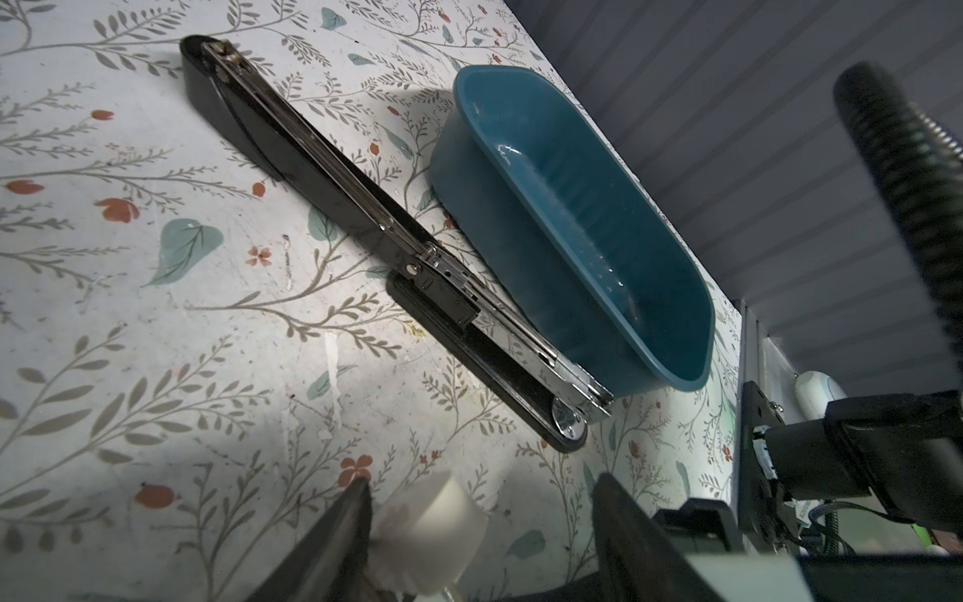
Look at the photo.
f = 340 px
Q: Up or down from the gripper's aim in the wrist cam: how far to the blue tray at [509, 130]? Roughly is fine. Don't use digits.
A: Three inches up
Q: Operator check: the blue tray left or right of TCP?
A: Right
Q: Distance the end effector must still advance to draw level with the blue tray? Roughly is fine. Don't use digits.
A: Eleven inches
